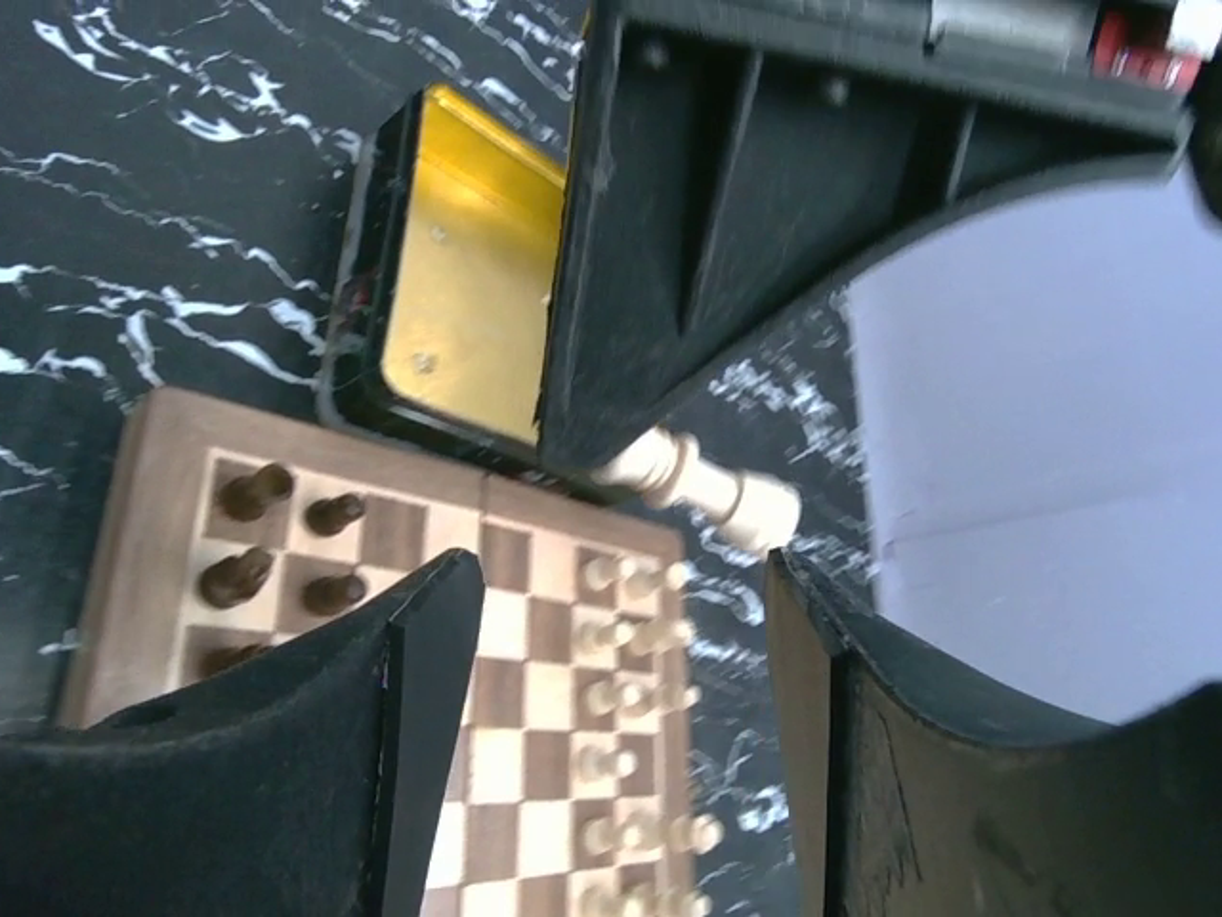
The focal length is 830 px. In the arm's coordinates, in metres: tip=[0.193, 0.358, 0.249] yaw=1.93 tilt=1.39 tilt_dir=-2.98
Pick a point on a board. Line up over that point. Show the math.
Board: pixel (161, 639)
Spot straight below the gripper: (146, 704)
Gap right in the image ≈ -0.009 m
Gap up in the image ≈ 0.017 m
Image right, in the arm's axes = (cos(yaw), sin(yaw)) = (cos(1.93), sin(1.93)) = (-0.352, 0.936)
Image up, in the arm's axes = (-sin(yaw), cos(yaw)) = (-0.936, -0.352)
Move = gap right * image right + gap up * image up = -0.009 * (-0.352, 0.936) + 0.017 * (-0.936, -0.352) = (-0.013, -0.014) m
New position = tip + move = (0.193, 0.358) + (-0.013, -0.014) = (0.180, 0.344) m
Distance to move = sqrt((-0.013)^2 + (-0.014)^2) = 0.019 m
Already lined up (within 0.02 m)? 0.019 < 0.02, so yes
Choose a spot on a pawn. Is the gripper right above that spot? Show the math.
Pawn: pixel (335, 514)
Spot straight below the gripper: (146, 704)
Gap right in the image ≈ 0.034 m
Gap up in the image ≈ 0.068 m
Image right, in the arm's axes = (cos(yaw), sin(yaw)) = (cos(1.93), sin(1.93)) = (-0.352, 0.936)
Image up, in the arm's axes = (-sin(yaw), cos(yaw)) = (-0.936, -0.352)
Move = gap right * image right + gap up * image up = 0.034 * (-0.352, 0.936) + 0.068 * (-0.936, -0.352) = (-0.076, 0.008) m
New position = tip + move = (0.193, 0.358) + (-0.076, 0.008) = (0.117, 0.366) m
Distance to move = sqrt((-0.076)^2 + 0.008^2) = 0.076 m
Lined up (within 0.02 m)? 0.076 >= 0.02, so no
